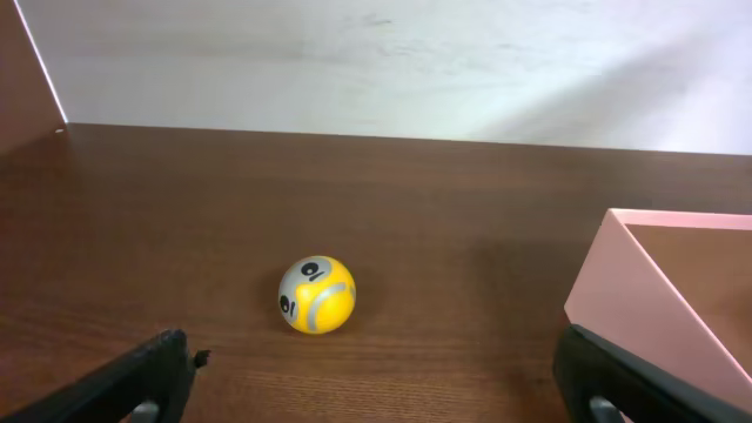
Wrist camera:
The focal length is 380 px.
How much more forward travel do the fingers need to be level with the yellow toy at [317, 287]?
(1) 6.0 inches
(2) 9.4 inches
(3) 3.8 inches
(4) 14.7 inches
1
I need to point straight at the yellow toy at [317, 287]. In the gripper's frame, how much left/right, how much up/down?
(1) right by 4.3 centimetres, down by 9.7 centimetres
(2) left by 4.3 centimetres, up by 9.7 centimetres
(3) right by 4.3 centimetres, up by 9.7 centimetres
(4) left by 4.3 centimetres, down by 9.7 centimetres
4
